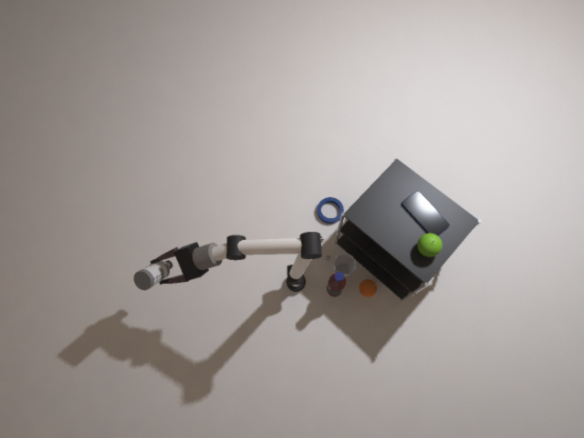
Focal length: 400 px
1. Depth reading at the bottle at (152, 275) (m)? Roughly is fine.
1.2 meters
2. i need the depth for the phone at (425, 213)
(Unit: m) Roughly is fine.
1.3 meters
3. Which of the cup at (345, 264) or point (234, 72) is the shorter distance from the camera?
the cup at (345, 264)
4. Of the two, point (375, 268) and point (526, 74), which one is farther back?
point (526, 74)
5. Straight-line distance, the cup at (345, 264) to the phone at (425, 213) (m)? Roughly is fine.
0.4 meters
